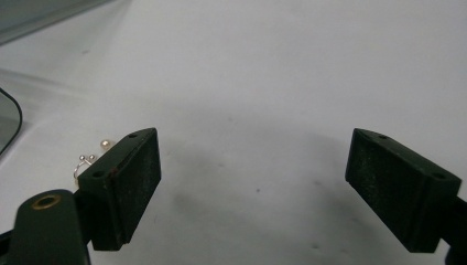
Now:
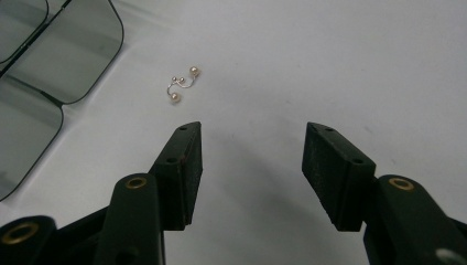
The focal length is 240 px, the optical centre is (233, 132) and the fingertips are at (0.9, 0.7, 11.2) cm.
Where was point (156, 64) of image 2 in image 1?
[63, 142]
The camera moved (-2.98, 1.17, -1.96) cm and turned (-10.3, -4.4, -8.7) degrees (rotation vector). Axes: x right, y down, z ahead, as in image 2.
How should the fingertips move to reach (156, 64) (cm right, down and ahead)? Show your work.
In image 1: (63, 142)
Lens distortion: small
With the camera's turn undone = (63, 142) rotated by (10.3, 4.4, 8.7) degrees = (90, 76)
Shift in x = 90 - 156 = -66 px
Pixels from centre = 90 - 233 = -143 px
Depth = (focal length · move right - pixels from centre · move ahead) / shift = (240 · (-2.98) - (-143) · (-1.96)) / (-66) = (-715.2 - 280.28) / (-66) = -995.48 / (-66) = 15.1 cm
Right of the camera = (x - centre x) · depth / focal length = (156 - 233) · 15.1 / 240 = -4.8 cm
Down from the camera = (y - centre y) · depth / focal length = (64 - 132) · 15.1 / 240 = -4.3 cm
From the fingertips = (right, down, depth) - fingertips = (-4.8, -4.3, 15.1) - (0.9, 0.7, 11.2) = (-5.7, -5.0, 3.9) cm
Is that point where the fingertips would close? no
